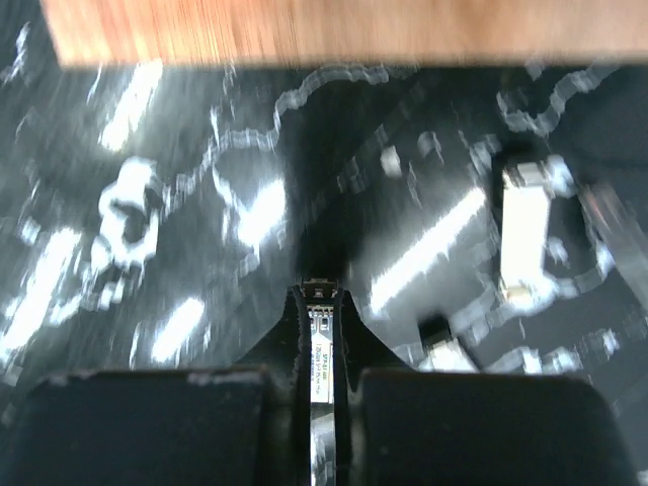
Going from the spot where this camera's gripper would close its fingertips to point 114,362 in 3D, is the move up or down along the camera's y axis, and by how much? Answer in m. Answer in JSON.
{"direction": "down", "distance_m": 0.034}

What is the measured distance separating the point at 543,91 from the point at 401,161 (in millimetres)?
48

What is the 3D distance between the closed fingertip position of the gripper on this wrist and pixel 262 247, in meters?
0.030

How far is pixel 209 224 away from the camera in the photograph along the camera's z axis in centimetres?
14.9

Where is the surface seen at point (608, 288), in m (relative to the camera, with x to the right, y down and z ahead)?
(0.111, 0.016, 0.156)

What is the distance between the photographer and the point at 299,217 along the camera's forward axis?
14.6 centimetres

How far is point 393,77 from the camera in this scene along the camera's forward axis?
12.2 cm

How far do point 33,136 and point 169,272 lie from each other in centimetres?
6.6

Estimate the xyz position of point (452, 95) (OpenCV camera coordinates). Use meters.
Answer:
(0.039, -0.048, 0.125)

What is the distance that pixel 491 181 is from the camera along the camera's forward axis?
0.137 metres

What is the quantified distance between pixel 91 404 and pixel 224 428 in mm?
11

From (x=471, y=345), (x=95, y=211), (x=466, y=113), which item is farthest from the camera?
(x=471, y=345)

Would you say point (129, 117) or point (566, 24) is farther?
point (129, 117)

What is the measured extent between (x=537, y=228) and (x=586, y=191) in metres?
0.021

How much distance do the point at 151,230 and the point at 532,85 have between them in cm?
14.1

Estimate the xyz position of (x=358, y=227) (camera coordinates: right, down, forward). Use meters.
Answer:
(0.011, -0.007, 0.147)

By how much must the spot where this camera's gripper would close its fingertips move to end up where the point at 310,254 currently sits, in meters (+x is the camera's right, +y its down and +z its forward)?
(-0.005, -0.017, 0.004)

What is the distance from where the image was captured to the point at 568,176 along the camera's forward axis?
5.32 inches

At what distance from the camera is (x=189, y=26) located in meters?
0.108

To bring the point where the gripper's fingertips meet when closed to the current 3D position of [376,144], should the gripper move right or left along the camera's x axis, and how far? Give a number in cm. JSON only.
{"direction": "right", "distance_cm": 1.8}

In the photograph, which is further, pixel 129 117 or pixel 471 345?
pixel 471 345

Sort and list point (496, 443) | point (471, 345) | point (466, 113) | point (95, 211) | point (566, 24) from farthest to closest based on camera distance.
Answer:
point (471, 345) → point (95, 211) → point (466, 113) → point (566, 24) → point (496, 443)

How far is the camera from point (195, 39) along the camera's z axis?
110 millimetres

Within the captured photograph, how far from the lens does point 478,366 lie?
176 millimetres

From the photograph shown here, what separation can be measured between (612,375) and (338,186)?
0.153 meters

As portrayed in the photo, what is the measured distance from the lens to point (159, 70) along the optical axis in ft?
0.406

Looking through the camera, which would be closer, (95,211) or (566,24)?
(566,24)
